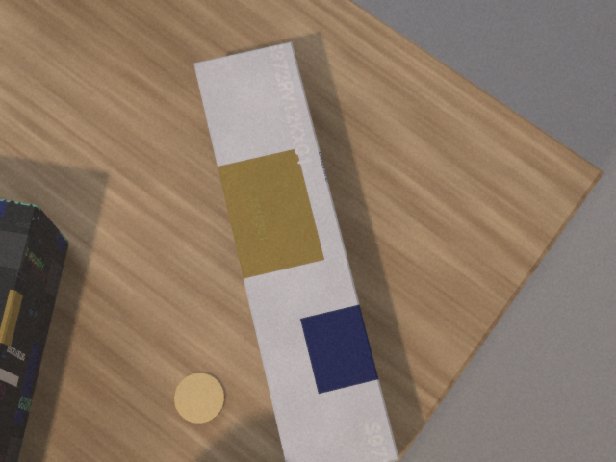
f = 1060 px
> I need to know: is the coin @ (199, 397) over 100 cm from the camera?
nope
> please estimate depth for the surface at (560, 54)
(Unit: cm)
135.7 cm
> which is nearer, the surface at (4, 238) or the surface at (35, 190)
the surface at (4, 238)
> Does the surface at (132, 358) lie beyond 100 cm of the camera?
nope
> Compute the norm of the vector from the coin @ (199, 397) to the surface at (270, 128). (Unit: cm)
12.0 cm
